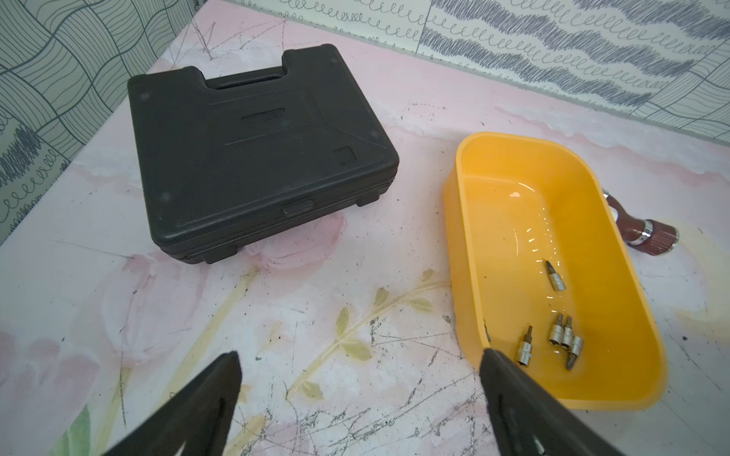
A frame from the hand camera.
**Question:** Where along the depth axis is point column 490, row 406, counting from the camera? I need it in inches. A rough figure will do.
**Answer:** 4 in from the camera.

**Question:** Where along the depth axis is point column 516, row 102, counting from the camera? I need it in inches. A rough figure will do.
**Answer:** 17 in from the camera.

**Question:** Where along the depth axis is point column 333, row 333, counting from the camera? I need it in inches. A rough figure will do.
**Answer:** 10 in from the camera.

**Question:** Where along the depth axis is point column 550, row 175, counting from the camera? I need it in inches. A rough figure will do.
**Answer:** 12 in from the camera.

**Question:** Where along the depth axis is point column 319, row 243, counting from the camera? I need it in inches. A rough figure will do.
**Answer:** 11 in from the camera.

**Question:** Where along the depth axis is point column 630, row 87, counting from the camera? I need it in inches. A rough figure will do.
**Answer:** 17 in from the camera.

